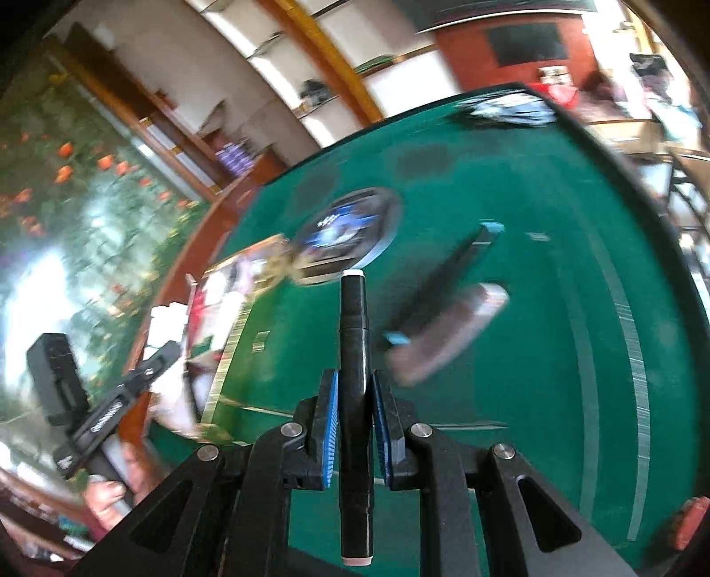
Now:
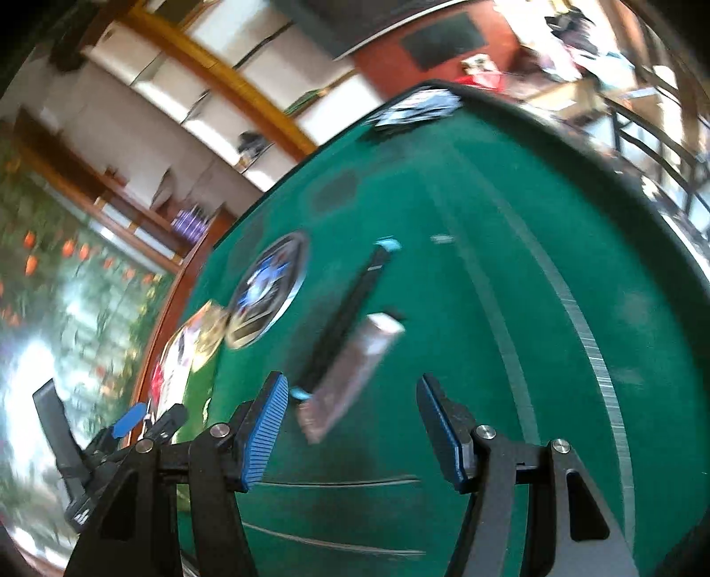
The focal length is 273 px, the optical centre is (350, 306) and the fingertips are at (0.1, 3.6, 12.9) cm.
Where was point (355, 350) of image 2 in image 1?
[465, 309]
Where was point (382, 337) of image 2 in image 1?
[493, 303]
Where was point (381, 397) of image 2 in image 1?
[483, 353]
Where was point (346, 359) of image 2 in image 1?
[452, 315]
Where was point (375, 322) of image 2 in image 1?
[486, 289]
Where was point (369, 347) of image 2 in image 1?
[480, 309]
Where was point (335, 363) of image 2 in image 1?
[438, 317]
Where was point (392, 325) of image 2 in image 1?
[502, 294]
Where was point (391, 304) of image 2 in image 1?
[496, 278]
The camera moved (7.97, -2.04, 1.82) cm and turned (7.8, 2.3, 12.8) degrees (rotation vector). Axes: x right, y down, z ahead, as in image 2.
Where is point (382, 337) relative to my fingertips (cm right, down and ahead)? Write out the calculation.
Same point in image 1: (493, 303)
Lens distortion: too large to triangulate
Depth by eye ≈ 18.0 cm
Right of the camera = (x - centre x) × depth / focal length = (382 - 350) × 18.0 / 273 = 2.1 cm
Down from the camera = (y - centre y) × depth / focal length = (337 - 306) × 18.0 / 273 = 2.0 cm
Offset = (right, down, depth) - fingertips = (2.1, 2.0, 18.0) - (0.1, 3.6, 12.9) = (2.0, -1.6, 5.1) cm
Between the fingers? no
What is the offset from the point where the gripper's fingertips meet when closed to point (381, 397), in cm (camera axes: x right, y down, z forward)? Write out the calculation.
Same point in image 1: (483, 353)
Lens distortion: too large to triangulate
Depth by eye ≈ 17.4 cm
Right of the camera ≈ 2.1 cm
Down from the camera ≈ 6.1 cm
Offset = (right, down, depth) - fingertips = (2.1, 6.1, 17.4) - (0.1, 3.6, 12.9) = (2.0, 2.5, 4.5) cm
Between the fingers? no
